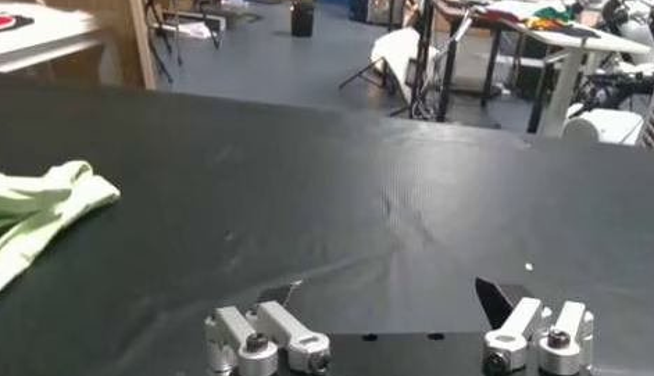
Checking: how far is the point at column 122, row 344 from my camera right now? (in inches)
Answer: 11.2 inches
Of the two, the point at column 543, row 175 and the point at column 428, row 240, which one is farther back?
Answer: the point at column 543, row 175
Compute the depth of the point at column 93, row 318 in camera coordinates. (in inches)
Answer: 11.9 inches
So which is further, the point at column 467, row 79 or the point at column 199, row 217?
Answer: the point at column 467, row 79
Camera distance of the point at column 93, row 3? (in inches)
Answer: 56.9 inches
